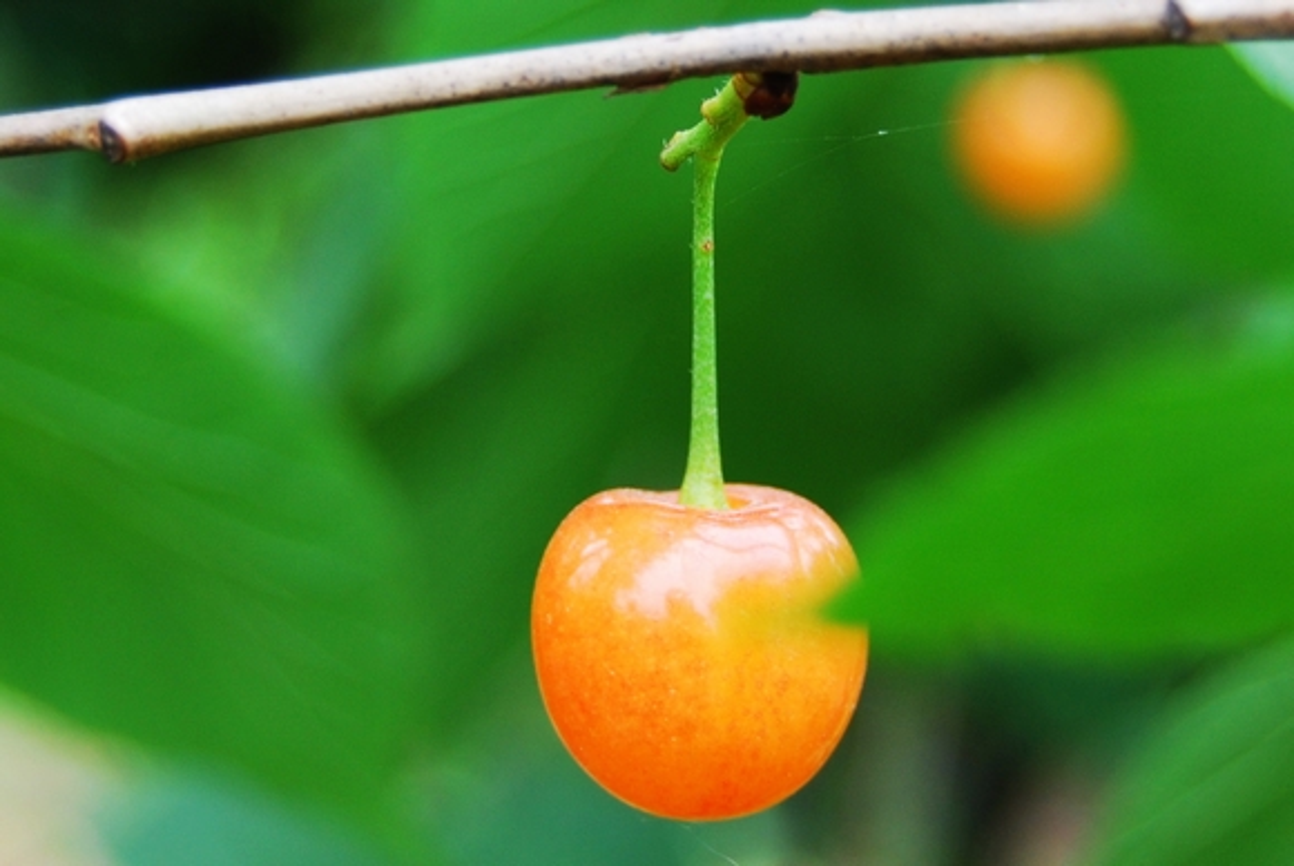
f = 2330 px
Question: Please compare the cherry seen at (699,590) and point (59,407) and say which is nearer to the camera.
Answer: cherry seen at (699,590)

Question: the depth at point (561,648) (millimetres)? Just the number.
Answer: 140

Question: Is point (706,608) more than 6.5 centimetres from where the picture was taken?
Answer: Yes

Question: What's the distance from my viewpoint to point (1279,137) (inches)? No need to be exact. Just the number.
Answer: 8

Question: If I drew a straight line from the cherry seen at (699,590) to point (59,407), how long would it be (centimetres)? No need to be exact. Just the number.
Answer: 7

